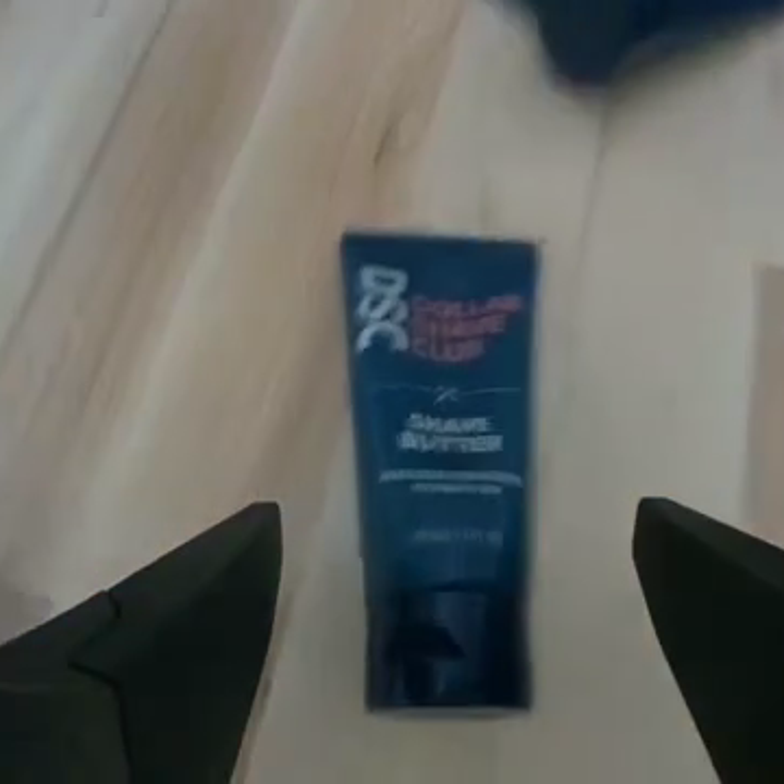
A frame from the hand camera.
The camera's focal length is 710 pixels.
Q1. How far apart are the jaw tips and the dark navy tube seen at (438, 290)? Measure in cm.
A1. Straight-line range from the fingertips to the dark navy tube seen at (438, 290): 6 cm.

